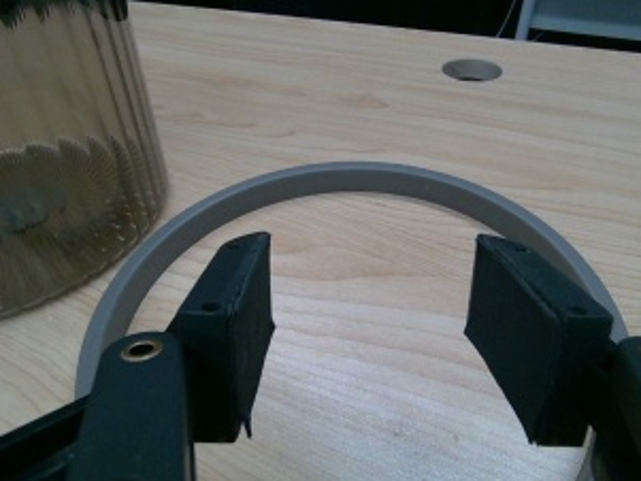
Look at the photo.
Estimate the real-world distance between the bin near (9,152) and point (565,409).
a) 43.6 centimetres b) 20.0 centimetres
Answer: b) 20.0 centimetres
Which has the larger depth value, point (565,409) or the bin near (9,152)?
a) point (565,409) b) the bin near (9,152)
Answer: b) the bin near (9,152)
What is the depth value of point (301,139)?
a) 14.0 centimetres b) 21.1 centimetres c) 31.8 centimetres
Answer: c) 31.8 centimetres
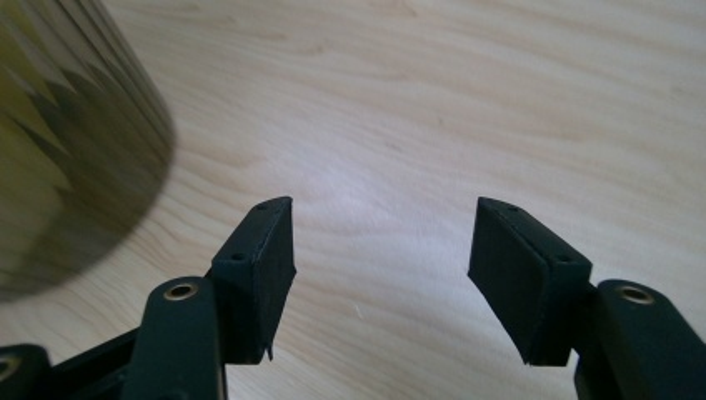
Estimate the real-world distance between point (213,114) and point (678,180).
a) 13.7 centimetres b) 6.8 centimetres c) 27.8 centimetres
Answer: c) 27.8 centimetres
Which has the larger depth value, point (112,182) or point (218,94)?
a) point (112,182) b) point (218,94)
Answer: b) point (218,94)
What is the depth value of point (398,182)?
a) 43.2 centimetres b) 9.9 centimetres c) 90.0 centimetres d) 20.7 centimetres
Answer: d) 20.7 centimetres
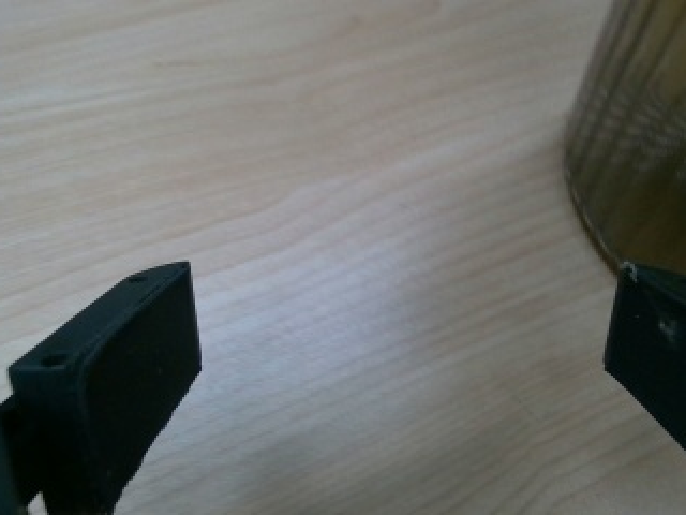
Estimate the real-world distance between point (562,483) and point (513,76).
a) 8.3 centimetres b) 16.2 centimetres
Answer: b) 16.2 centimetres
Which has the larger depth value, point (174,123) or point (642,288)?
a) point (174,123) b) point (642,288)
Answer: a) point (174,123)
What is the depth value of point (513,76)?
a) 42.6 centimetres b) 20.1 centimetres
Answer: b) 20.1 centimetres
